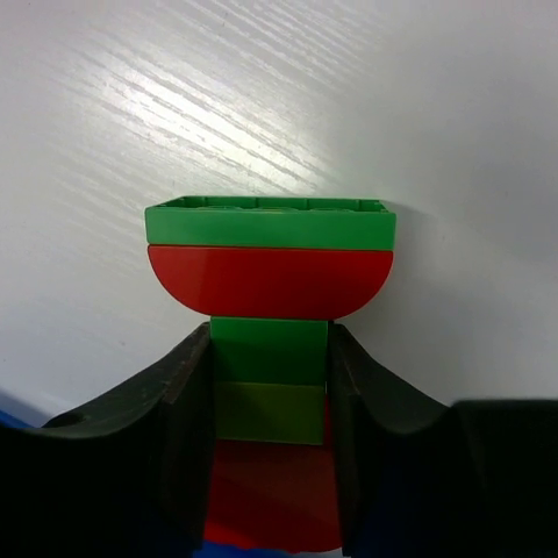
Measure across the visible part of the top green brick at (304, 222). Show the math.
Real size: about 6.2 cm
Opposite edges: (145, 218), (394, 225)
Size in the image = sqrt((394 - 145)^2 + (225 - 218)^2) = 249 px
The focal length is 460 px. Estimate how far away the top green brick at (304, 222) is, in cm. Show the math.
Distance = focal length * real size / size in the image = 460 * 6.2 / 249 = 11.5 cm
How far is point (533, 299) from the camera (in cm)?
14.3
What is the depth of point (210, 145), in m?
0.141
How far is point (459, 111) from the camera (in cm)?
13.1
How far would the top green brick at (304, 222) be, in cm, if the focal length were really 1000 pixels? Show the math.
Distance = focal length * real size / size in the image = 1000 * 6.2 / 249 = 24.9 cm
